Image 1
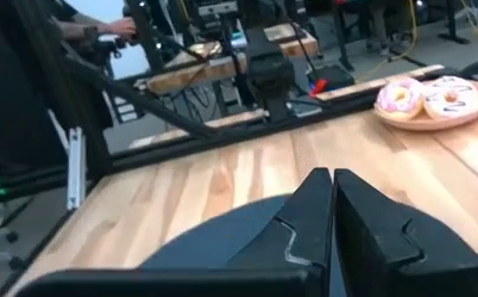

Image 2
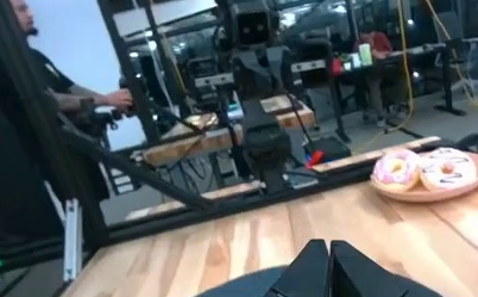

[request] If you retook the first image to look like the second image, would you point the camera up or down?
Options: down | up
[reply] up
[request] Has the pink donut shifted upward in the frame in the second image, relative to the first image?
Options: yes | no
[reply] no
